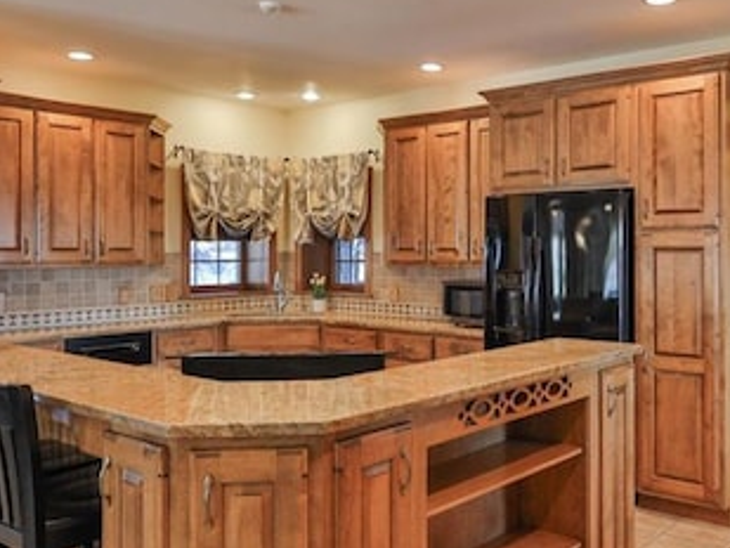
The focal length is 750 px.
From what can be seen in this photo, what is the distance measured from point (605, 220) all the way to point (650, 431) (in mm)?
1192

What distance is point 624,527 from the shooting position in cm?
288

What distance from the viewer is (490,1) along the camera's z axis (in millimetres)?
3687

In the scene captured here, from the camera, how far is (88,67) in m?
5.39

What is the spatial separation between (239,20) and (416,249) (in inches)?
86.4

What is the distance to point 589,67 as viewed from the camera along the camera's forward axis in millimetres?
4845

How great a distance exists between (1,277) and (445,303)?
301 centimetres

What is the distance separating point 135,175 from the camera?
5563 mm

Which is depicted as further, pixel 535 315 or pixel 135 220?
pixel 135 220

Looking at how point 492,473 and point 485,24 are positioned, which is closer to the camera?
point 492,473

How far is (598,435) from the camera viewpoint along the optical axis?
2.73m

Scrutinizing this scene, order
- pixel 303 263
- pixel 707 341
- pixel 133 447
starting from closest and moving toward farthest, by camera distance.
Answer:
pixel 133 447, pixel 707 341, pixel 303 263

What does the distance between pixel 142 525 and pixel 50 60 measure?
419cm

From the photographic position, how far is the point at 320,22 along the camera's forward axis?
414 centimetres

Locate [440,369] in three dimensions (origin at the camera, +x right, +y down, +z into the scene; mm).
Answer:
(251, 305, 2418)

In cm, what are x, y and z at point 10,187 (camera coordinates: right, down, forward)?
(-220, -55, 501)

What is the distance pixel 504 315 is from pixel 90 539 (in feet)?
9.41

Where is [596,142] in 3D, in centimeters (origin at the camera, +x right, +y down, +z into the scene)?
(134, -75, 417)

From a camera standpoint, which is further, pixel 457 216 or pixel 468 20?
pixel 457 216

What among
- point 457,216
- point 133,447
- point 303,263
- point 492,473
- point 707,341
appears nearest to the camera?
point 133,447

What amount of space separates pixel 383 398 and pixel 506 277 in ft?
8.82

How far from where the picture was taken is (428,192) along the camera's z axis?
5.57m

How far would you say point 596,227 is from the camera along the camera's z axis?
13.4 feet
